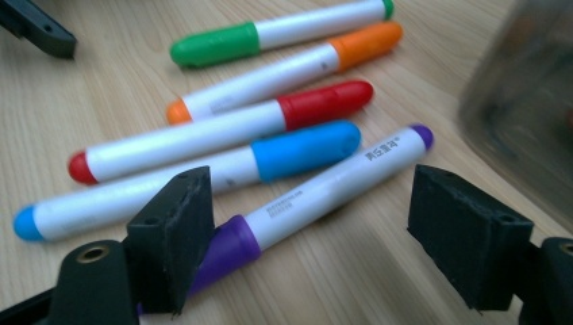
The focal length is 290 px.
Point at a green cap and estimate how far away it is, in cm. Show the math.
Position in the image: (206, 49)
Opposite edges: (172, 56), (258, 37)
Size in the image = √((258 - 172)² + (56 - 37)²) = 88 px
Actual size ≈ 4.6 cm
Depth = focal length · actual size / size in the image = 290 · 4.6 / 88 = 15.2 cm
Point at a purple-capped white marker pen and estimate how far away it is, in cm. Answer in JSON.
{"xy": [247, 233], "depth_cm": 10.2}
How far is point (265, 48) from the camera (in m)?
0.166
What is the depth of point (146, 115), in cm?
14.6
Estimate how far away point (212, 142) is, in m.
0.124
